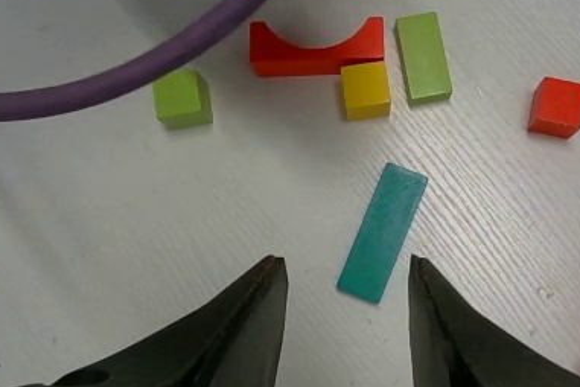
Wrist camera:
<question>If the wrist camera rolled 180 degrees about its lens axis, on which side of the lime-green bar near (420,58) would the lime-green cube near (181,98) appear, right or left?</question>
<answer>right</answer>
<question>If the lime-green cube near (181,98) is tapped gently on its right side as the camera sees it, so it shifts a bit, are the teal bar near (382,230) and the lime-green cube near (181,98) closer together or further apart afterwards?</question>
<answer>further apart</answer>
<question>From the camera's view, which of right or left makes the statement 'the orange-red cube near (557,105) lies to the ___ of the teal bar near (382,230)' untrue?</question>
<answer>left</answer>
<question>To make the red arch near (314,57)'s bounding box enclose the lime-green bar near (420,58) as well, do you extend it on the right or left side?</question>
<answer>right</answer>
